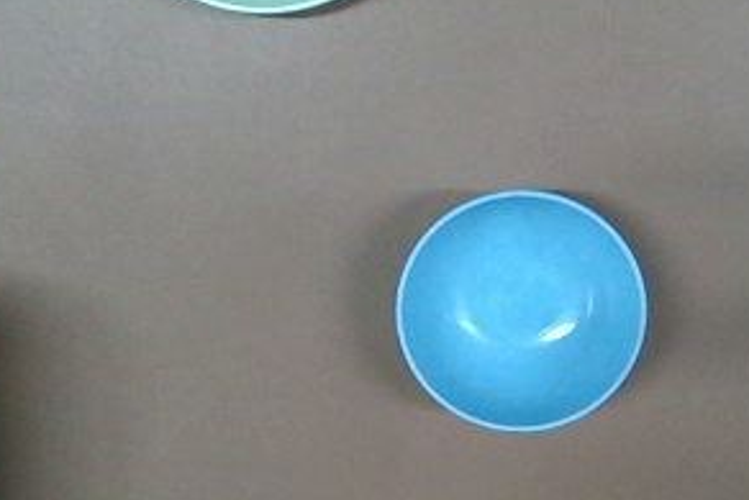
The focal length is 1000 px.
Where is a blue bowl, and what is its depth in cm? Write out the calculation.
Position in the image: (521, 288)
Opposite edges: (398, 310), (645, 310)
Apparent size = 645 - 398 = 247 px
True size ~ 13.5 cm
Depth = focal length * true size / apparent size = 1000 * 13.5 / 247 = 54.7 cm
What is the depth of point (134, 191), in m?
0.58
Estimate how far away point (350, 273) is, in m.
0.59
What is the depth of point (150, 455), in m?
0.61
